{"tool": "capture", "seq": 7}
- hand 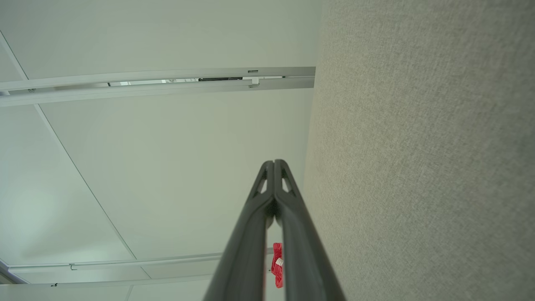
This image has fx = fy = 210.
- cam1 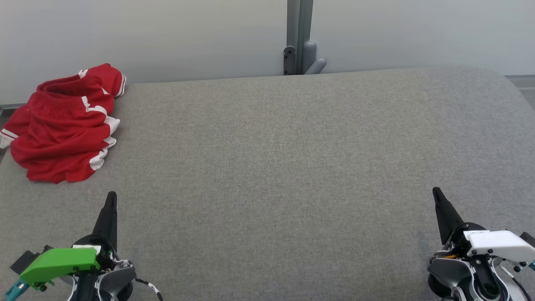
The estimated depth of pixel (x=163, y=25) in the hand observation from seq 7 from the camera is 62 cm.
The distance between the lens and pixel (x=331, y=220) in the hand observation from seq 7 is 34 cm.
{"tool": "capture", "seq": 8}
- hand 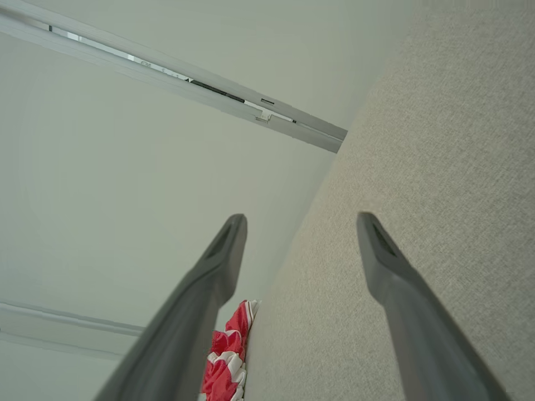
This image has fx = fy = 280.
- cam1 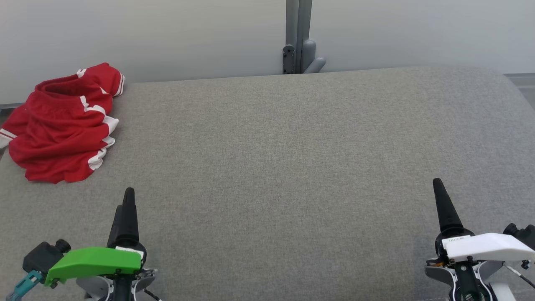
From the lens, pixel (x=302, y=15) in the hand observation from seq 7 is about 63 cm away.
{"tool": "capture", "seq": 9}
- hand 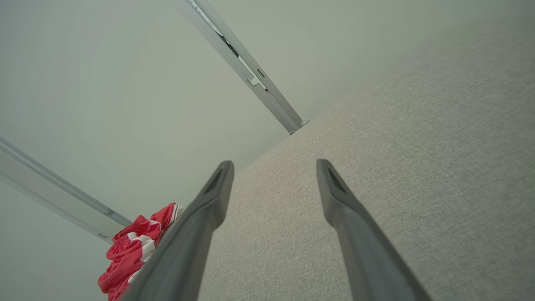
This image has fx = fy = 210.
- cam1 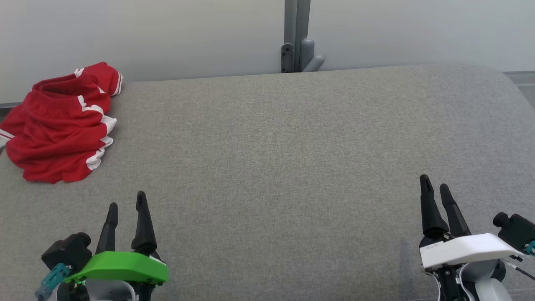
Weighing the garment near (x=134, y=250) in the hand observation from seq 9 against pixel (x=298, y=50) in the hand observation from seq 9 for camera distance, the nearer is the garment near (x=134, y=250) in the hand observation from seq 9.
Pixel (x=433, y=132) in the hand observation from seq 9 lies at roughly 23 cm from the camera.
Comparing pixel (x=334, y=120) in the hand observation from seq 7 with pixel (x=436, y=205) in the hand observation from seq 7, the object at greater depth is pixel (x=334, y=120) in the hand observation from seq 7.
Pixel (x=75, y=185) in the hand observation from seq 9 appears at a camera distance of 98 cm.
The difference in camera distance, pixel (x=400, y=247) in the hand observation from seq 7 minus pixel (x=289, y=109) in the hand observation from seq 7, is -61 cm.
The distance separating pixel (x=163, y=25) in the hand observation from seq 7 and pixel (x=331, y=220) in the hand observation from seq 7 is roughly 72 cm.
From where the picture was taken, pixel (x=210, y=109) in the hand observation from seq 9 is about 78 cm away.
